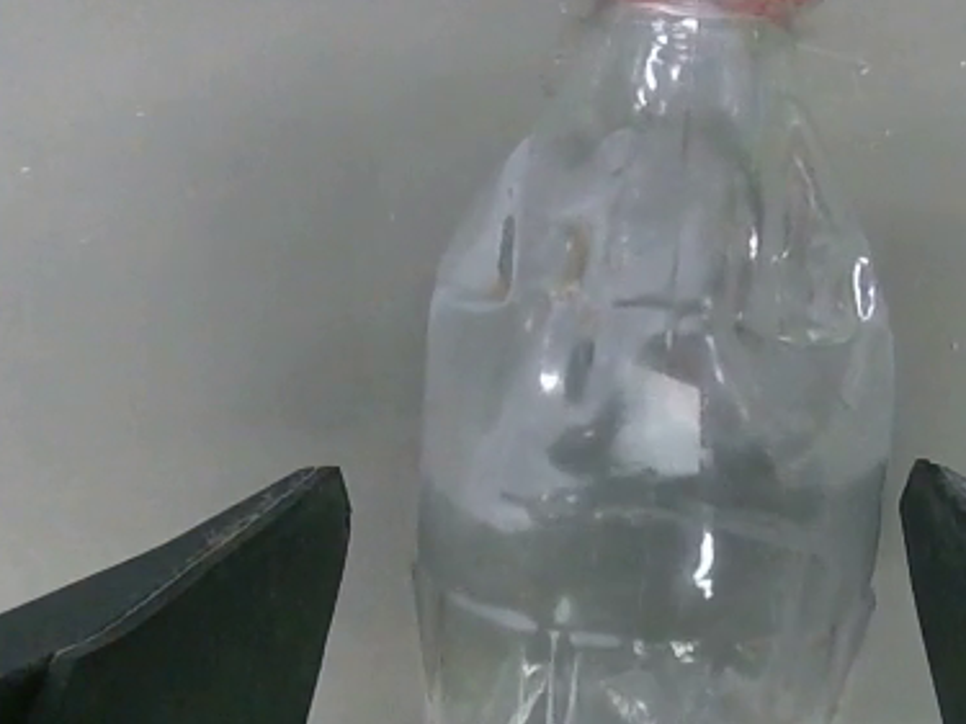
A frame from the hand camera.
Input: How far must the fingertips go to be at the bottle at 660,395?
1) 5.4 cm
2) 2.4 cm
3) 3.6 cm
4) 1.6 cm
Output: 3
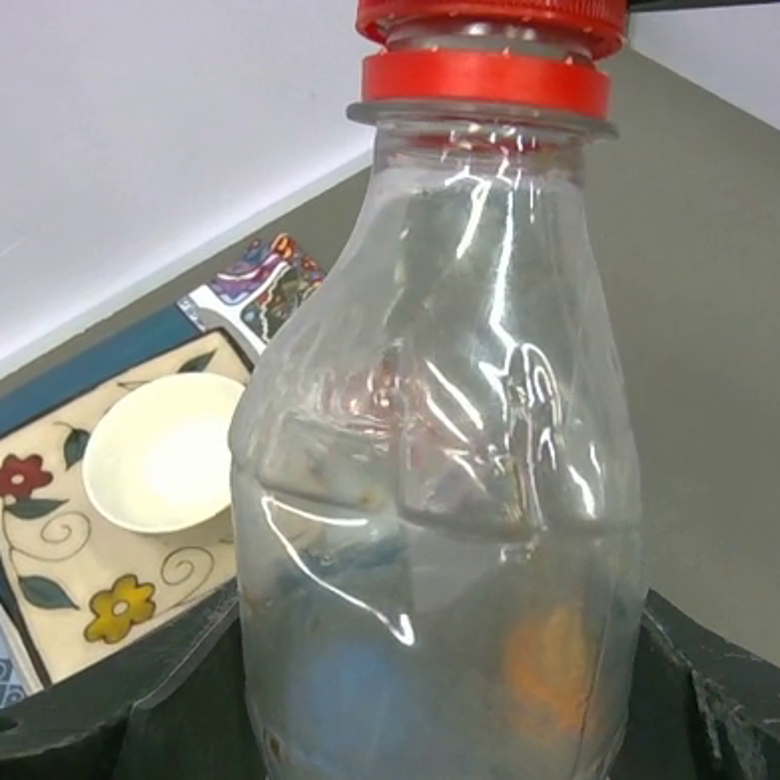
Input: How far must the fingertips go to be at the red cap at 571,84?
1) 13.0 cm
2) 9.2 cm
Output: 2
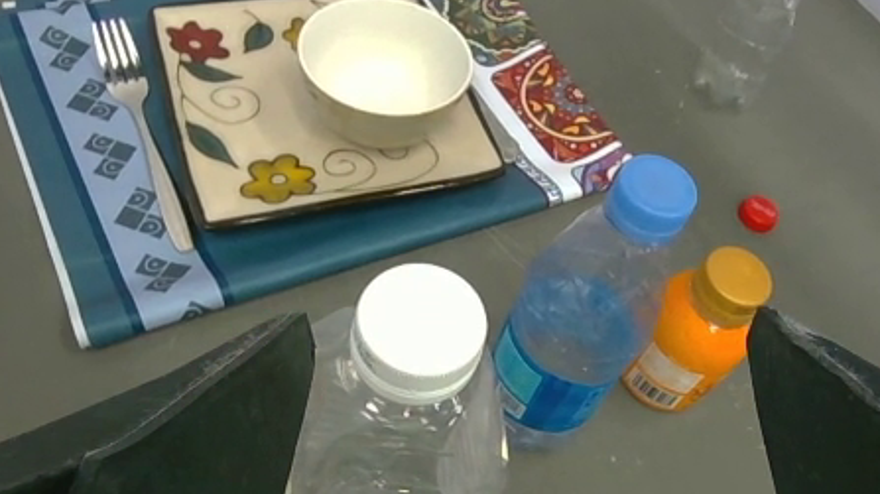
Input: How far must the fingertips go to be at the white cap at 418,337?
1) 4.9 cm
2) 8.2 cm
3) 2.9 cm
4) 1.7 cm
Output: 2
